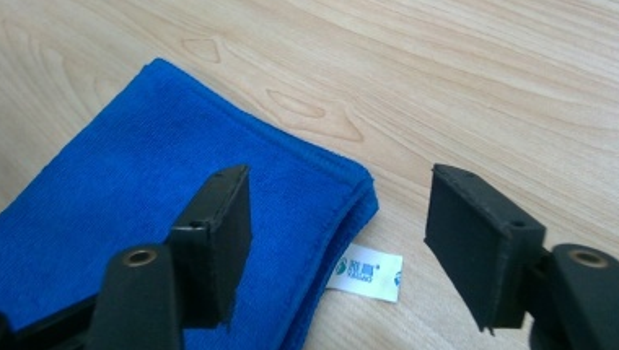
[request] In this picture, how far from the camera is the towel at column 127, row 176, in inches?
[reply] 7.0
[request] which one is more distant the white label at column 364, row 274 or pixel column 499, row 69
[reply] pixel column 499, row 69
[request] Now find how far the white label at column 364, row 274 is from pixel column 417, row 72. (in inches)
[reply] 4.6
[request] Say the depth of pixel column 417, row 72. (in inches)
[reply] 7.9
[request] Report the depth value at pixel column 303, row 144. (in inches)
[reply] 6.9
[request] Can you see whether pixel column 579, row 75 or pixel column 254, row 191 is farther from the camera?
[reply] pixel column 579, row 75
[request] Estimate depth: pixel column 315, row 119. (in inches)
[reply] 7.5
